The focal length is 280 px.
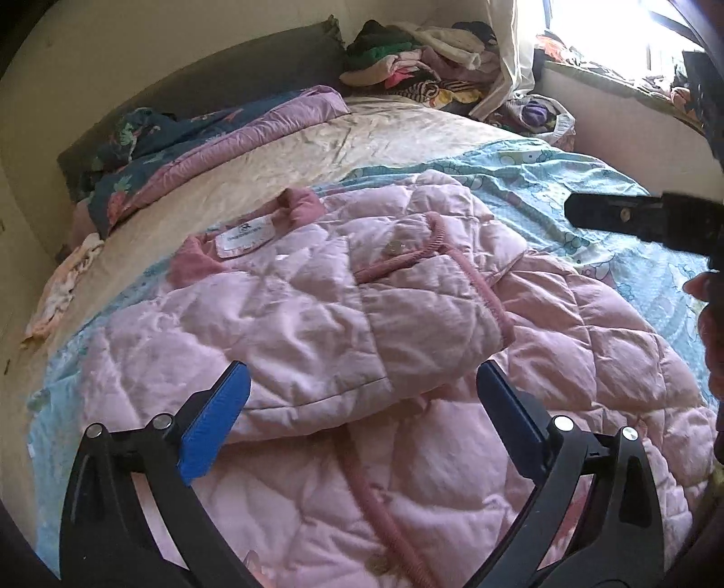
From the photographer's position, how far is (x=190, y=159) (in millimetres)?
826

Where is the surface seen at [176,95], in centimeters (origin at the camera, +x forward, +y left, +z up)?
(110.6, 112.8, 117.5)

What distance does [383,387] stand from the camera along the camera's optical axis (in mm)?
144

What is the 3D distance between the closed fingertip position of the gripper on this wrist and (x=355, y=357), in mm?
25

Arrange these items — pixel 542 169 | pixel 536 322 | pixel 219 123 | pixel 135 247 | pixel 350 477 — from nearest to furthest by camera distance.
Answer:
pixel 350 477
pixel 536 322
pixel 542 169
pixel 135 247
pixel 219 123

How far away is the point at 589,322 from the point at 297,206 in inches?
14.32

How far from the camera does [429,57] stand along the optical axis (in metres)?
1.121

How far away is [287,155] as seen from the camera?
0.721 m

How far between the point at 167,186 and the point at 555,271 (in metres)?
1.165

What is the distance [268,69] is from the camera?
126.0cm

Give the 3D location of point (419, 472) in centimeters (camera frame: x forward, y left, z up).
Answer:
(13.3, -3.3, -10.7)

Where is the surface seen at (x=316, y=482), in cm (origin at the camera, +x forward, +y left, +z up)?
(14.0, 2.8, -12.0)

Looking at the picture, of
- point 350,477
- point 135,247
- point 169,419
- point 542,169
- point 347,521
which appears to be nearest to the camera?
point 169,419

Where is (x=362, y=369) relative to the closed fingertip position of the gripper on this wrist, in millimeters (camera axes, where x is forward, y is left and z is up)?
(20, -1, -11)

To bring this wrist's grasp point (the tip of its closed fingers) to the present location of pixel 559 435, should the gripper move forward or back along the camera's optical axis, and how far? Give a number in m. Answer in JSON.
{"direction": "back", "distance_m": 0.076}

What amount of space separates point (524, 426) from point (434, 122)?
2.743 feet

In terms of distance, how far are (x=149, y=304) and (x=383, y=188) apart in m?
0.296

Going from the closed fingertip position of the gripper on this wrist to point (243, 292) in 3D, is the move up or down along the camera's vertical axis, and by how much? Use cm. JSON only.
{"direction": "up", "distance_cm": 3.1}

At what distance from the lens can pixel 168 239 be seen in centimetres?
52.0

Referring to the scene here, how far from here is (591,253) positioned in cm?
24.3

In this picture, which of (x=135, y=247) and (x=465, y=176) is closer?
(x=465, y=176)

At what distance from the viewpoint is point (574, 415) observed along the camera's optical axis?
12.5 centimetres

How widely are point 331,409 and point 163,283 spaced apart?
1.065ft

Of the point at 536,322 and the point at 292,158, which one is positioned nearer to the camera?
the point at 536,322

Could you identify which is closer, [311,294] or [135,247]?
[311,294]

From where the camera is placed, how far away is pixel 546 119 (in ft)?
3.329

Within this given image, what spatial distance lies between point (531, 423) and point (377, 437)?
11.3cm
